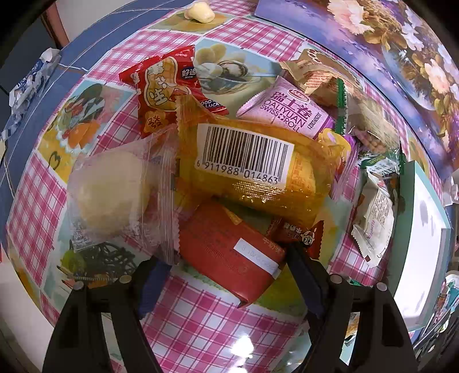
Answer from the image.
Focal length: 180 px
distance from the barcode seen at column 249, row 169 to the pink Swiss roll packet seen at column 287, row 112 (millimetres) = 65
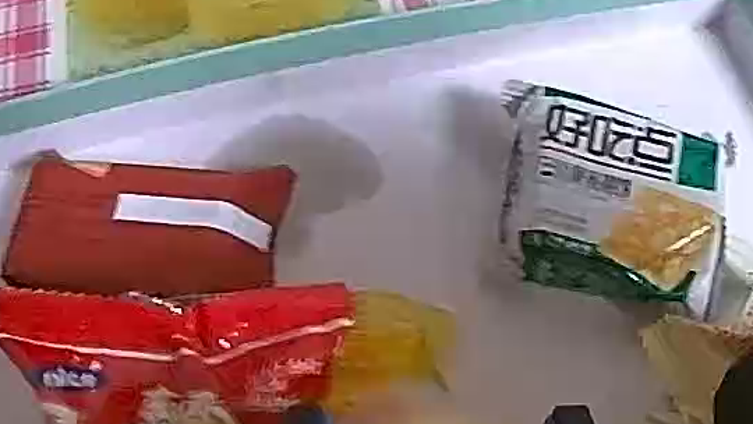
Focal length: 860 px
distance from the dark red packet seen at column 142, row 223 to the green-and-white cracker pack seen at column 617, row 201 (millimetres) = 133
